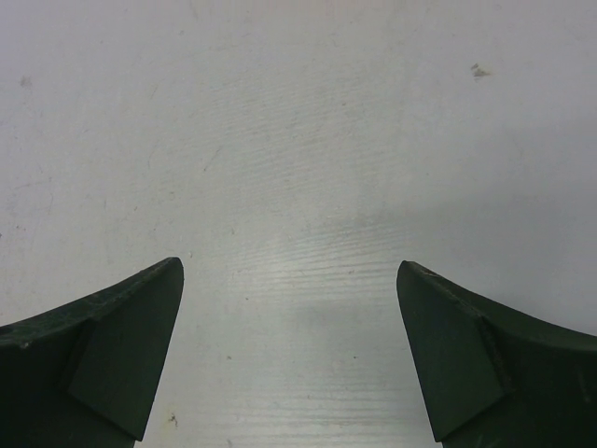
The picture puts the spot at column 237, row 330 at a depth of 251 mm.
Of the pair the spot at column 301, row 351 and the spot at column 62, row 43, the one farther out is the spot at column 62, row 43.
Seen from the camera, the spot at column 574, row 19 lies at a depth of 219 mm.
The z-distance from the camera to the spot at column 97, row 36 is 369 mm.
